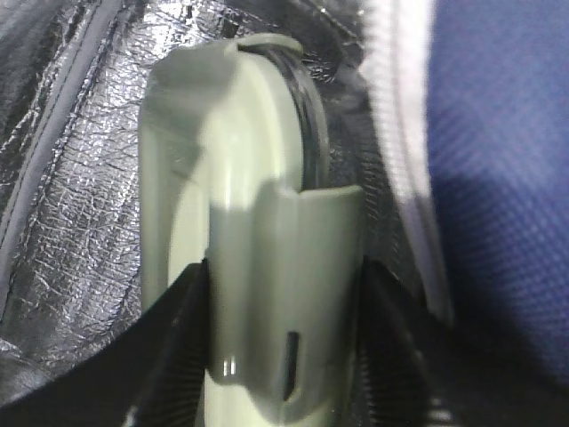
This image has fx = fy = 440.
From the lens, the surface at (274, 164) is about 10.0 centimetres away.
The distance between the lens and the lunch box seen at (258, 241) is 9.6 centimetres.
As for the surface at (205, 318) and the surface at (547, 399), the farther away is the surface at (205, 318).
The distance from the lunch box seen at (258, 241) to the surface at (288, 315) is 1.8 centimetres.
The camera sees the surface at (273, 80) at a depth of 10.4 centimetres.
For the surface at (441, 366) versus the surface at (288, 315), the deeper object is the surface at (288, 315).
